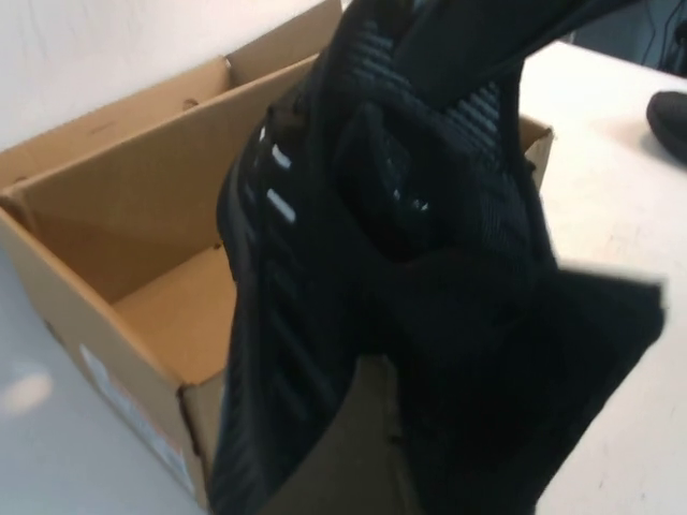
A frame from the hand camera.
Estimate the camera's range to the spot at pixel (412, 149).
A: 0.09 m
B: 0.06 m
C: 0.14 m
Answer: C
What is the distance between the camera and the spot at pixel (609, 48)?
A: 2.68 m
B: 1.25 m
C: 5.73 m
D: 12.24 m
Answer: B
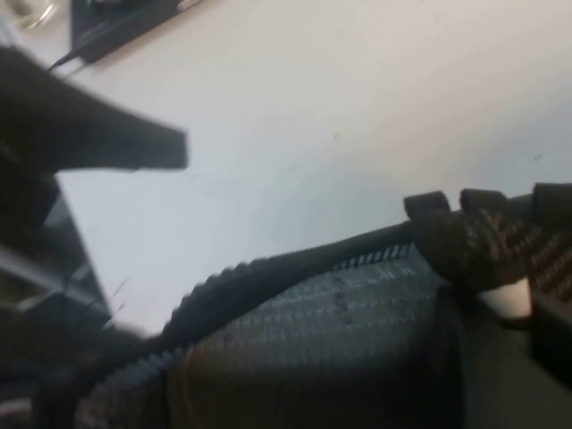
Estimate the camera's range to the spot at pixel (298, 160).
A: 0.28 m
B: 0.16 m
C: 0.51 m
D: 0.09 m
Answer: C
What is the distance between the camera and the spot at pixel (323, 96)?
A: 0.33 m
B: 0.53 m
Answer: B
